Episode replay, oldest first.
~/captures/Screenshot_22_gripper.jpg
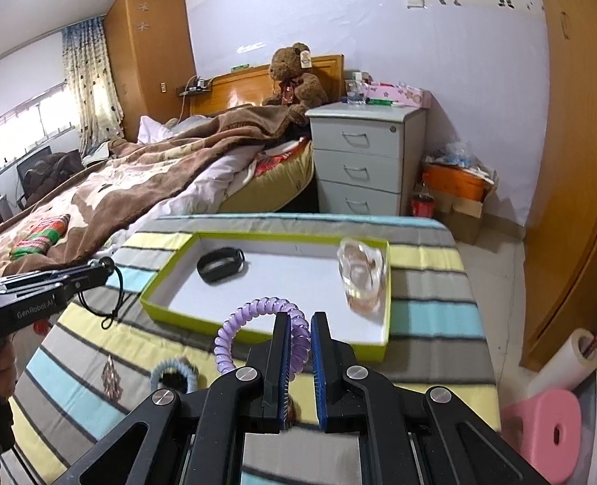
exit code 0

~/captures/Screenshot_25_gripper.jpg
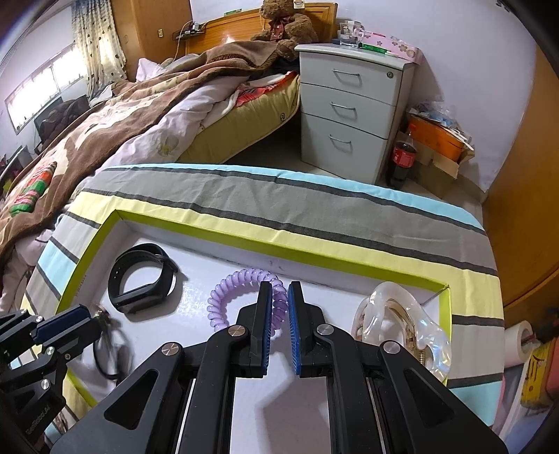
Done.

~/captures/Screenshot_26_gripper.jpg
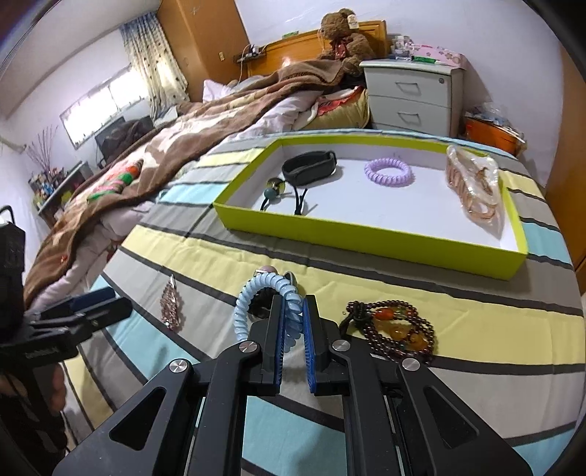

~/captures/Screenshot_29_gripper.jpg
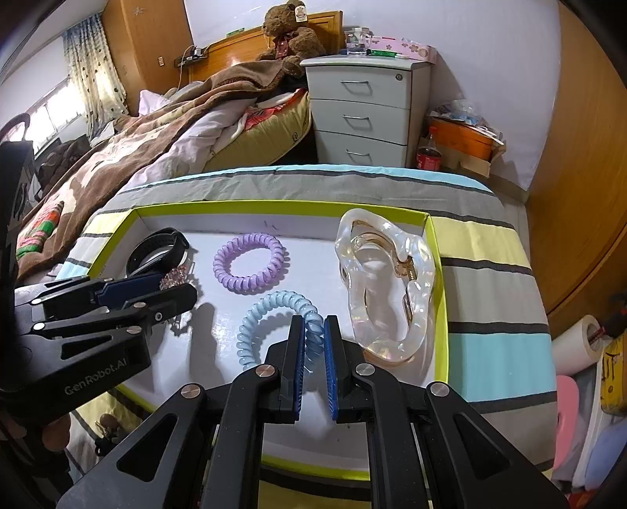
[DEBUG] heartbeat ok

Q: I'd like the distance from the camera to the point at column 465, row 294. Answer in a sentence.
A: I'd estimate 14.0 cm.
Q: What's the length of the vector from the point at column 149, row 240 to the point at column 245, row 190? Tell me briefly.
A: 11.2 cm or so.
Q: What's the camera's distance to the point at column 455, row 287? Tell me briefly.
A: Looks like 14.4 cm.
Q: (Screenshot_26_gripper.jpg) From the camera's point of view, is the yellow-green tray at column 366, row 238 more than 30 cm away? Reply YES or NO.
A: NO
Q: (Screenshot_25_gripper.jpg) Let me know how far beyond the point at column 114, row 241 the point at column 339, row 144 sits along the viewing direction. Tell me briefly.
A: Roughly 65.4 cm.
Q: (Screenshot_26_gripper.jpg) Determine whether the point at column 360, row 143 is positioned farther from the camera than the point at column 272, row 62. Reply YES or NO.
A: NO
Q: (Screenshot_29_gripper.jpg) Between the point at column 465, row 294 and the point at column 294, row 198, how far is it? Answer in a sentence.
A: That's roughly 16.7 cm.
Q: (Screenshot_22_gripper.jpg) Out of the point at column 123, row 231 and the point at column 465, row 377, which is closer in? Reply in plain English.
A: The point at column 465, row 377, by the look of it.
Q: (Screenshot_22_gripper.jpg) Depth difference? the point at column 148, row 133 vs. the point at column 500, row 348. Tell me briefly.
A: Roughly 107.6 cm.
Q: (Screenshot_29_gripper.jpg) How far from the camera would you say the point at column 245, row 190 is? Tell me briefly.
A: Depth: 24.1 cm.
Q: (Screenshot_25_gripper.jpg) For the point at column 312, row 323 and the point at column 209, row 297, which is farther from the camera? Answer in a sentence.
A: It's the point at column 209, row 297.
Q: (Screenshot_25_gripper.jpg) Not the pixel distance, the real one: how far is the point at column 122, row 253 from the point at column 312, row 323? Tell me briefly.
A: Approximately 16.4 cm.
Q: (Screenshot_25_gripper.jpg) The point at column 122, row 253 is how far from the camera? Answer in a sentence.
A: That's 15.0 cm.
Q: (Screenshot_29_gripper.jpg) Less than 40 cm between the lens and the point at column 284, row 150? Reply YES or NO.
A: NO
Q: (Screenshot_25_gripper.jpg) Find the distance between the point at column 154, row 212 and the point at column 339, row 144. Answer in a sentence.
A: My estimate is 81.3 cm.
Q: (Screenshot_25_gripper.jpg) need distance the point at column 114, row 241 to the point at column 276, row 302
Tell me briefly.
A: Around 16.4 cm, point to point.
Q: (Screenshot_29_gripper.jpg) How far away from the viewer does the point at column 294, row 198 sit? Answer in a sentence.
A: I'd estimate 22.1 cm.
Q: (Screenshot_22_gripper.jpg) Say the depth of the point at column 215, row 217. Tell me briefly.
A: About 49.2 cm from the camera.
